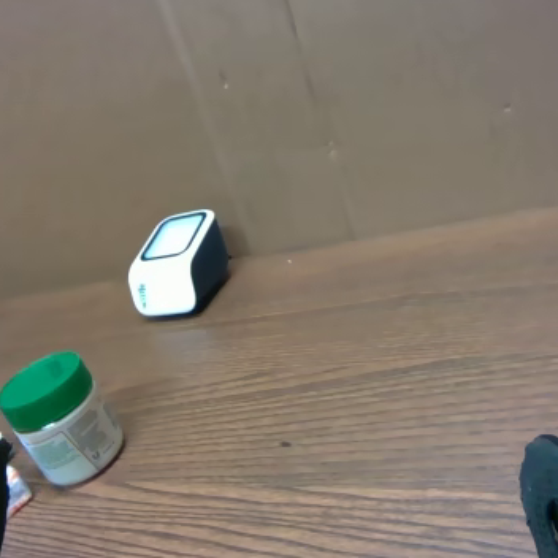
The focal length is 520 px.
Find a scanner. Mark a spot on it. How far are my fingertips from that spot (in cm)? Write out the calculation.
Where the fingertips would meet: pixel (276, 459), depth ≈ 9.5 cm
Scanner: pixel (176, 263), depth ≈ 58.1 cm
Ahead = object depth - fingertip depth = 58.1 - 9.5 = 48.6 cm
Right of the fingertips ≈ -11.3 cm
Down from the fingertips ≈ -4.2 cm
Total distance = √(ahead² + right² + down²) = √(48.6² + (-11.3)² + (-4.2)²) = 50.1 cm
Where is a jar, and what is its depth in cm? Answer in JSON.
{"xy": [61, 419], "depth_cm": 37.1}
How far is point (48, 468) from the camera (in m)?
0.39
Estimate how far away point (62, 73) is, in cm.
67.8
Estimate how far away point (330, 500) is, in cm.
31.0
